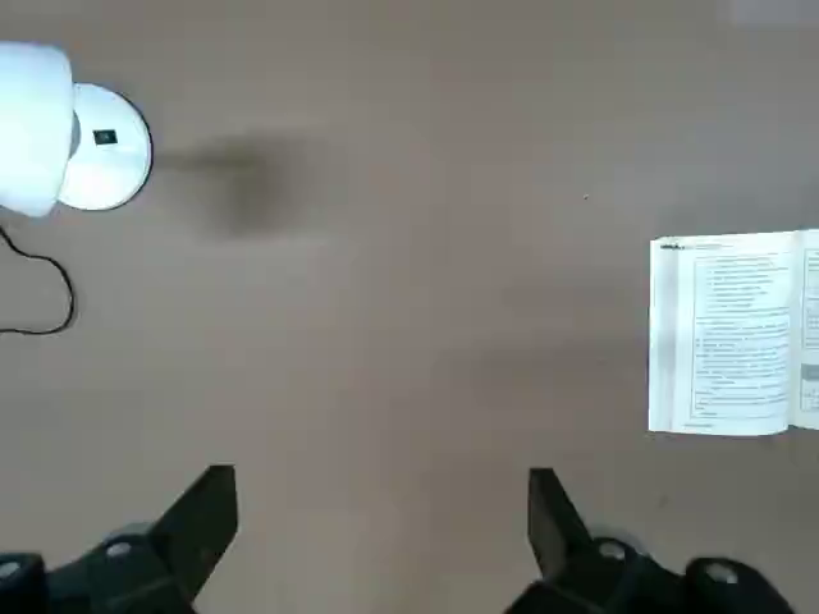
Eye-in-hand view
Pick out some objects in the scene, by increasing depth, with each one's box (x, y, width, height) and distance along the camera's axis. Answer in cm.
- white desk lamp: [0, 42, 152, 174], 54.2 cm
- open white book: [649, 230, 170, 205], 56.8 cm

